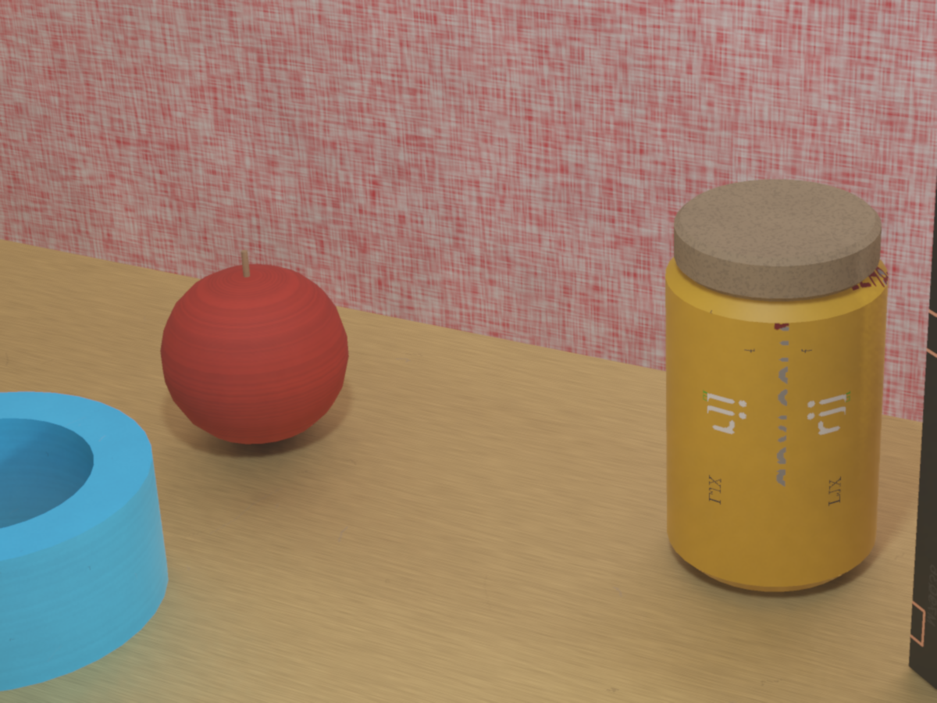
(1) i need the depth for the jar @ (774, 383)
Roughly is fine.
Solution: 669 mm.
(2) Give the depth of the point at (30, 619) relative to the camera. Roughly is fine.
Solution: 674 mm.
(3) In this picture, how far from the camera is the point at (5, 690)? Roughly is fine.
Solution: 683 mm.
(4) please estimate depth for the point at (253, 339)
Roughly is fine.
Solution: 778 mm.
